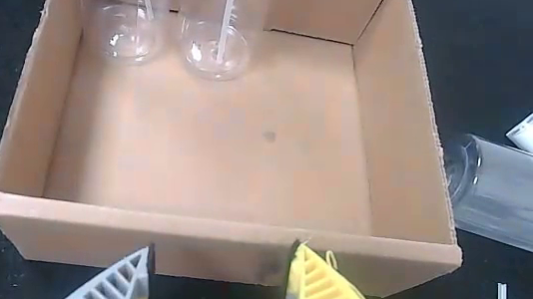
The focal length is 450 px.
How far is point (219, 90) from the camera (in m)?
0.243
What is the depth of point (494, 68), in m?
0.282
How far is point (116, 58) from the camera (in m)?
0.238
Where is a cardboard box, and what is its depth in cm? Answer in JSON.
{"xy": [224, 247], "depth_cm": 15.3}
